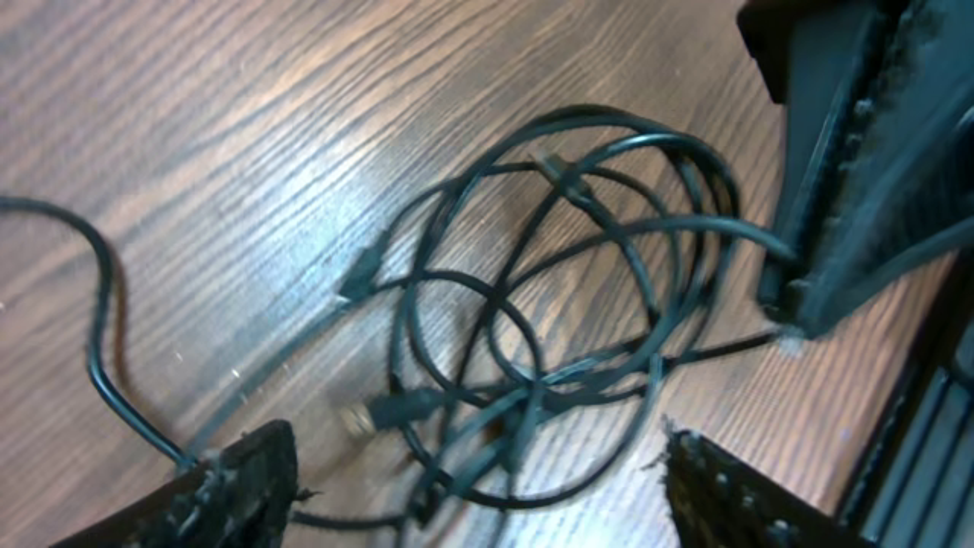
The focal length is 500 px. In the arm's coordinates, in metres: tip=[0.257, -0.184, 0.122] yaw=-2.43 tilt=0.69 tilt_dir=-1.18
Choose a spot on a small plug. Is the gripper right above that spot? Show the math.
Small plug: pixel (393, 410)
Where the gripper would land: (410, 403)
Offset right in the picture ≈ -0.008 m
Offset up in the picture ≈ -0.003 m
Picture right, in the arm's axes = (cos(yaw), sin(yaw)) = (cos(-2.43), sin(-2.43)) = (-0.757, -0.653)
Picture up, in the arm's axes = (-sin(yaw), cos(yaw)) = (0.653, -0.757)
Move = offset right * picture right + offset up * picture up = -0.008 * (-0.757, -0.653) + (-0.003) * (0.653, -0.757) = (0.004, 0.007) m
New position = tip + move = (0.257, -0.184) + (0.004, 0.007) = (0.261, -0.177) m
Length of the move = sqrt(0.004^2 + 0.007^2) = 0.008 m
Lined up (within 0.02 m)? 0.008 < 0.02, so yes
